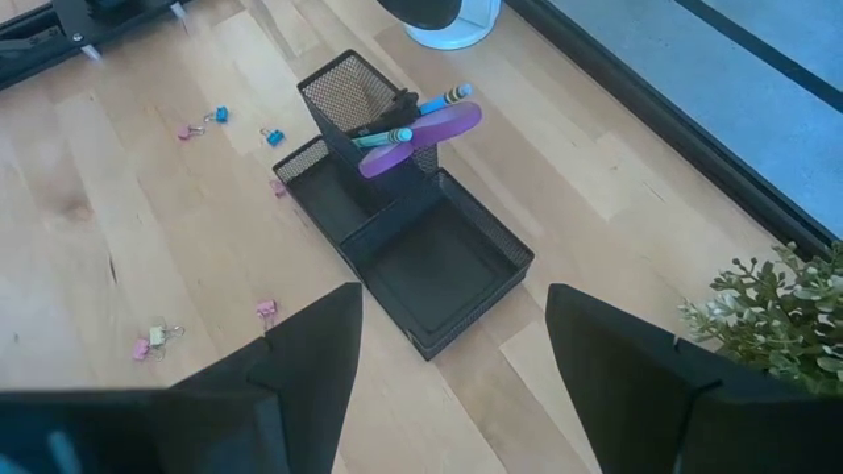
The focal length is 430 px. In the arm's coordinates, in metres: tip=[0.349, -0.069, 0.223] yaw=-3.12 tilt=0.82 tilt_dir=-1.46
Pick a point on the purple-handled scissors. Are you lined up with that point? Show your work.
Purple-handled scissors: pixel (420, 138)
Where the gripper would land if lowered vertically: (466, 397)
Error right in the image ≈ -0.020 m
Error up in the image ≈ 0.132 m
Image right, in the arm's axes = (cos(yaw), sin(yaw)) = (cos(-3.12), sin(-3.12)) = (-1.000, -0.022)
Image up, in the arm's axes = (-sin(yaw), cos(yaw)) = (0.022, -1.000)
Move = error right * image right + error up * image up = -0.020 * (-1.000, -0.022) + 0.132 * (0.022, -1.000) = (0.023, -0.132) m
Goal = tip + move = (0.349, -0.069) + (0.023, -0.132) = (0.372, -0.201) m
Length of the move = sqrt(0.023^2 + (-0.132)^2) = 0.134 m
Lined up (within 0.02 m)? 0.134 >= 0.02, so no
